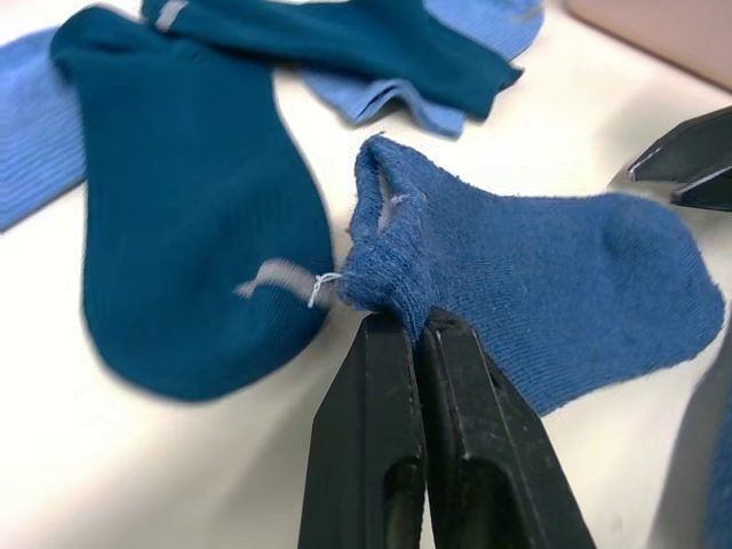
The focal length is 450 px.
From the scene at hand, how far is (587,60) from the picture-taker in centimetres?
30.9

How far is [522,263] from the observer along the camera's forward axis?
14.7cm

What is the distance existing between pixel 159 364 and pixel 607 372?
0.130 metres

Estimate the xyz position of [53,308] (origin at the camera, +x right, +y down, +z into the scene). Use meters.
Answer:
(-0.090, 0.011, 0.130)

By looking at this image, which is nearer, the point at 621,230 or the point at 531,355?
the point at 531,355

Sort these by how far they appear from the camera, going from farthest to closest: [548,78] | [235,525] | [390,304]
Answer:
[548,78], [235,525], [390,304]

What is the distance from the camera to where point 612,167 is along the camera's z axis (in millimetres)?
223

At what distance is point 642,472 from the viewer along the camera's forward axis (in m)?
0.123

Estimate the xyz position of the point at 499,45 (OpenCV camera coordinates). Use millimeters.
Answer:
(87, -147, 292)

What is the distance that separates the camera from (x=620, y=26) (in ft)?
1.084

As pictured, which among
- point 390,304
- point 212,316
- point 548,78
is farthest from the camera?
point 548,78

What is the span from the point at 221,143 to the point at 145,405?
10.6 cm

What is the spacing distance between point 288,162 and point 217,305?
0.245 feet

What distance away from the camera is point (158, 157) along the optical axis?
16.7cm

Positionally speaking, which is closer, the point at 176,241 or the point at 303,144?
the point at 176,241

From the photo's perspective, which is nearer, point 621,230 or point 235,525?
point 235,525

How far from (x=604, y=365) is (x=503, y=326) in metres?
0.037

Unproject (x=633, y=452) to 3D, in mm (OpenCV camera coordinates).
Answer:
(76, 51, 127)

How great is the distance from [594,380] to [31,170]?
199mm

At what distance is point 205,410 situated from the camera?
0.388ft

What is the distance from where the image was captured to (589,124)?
0.249 meters

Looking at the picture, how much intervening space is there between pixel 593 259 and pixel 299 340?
10.6cm

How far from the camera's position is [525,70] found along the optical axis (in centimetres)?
28.3
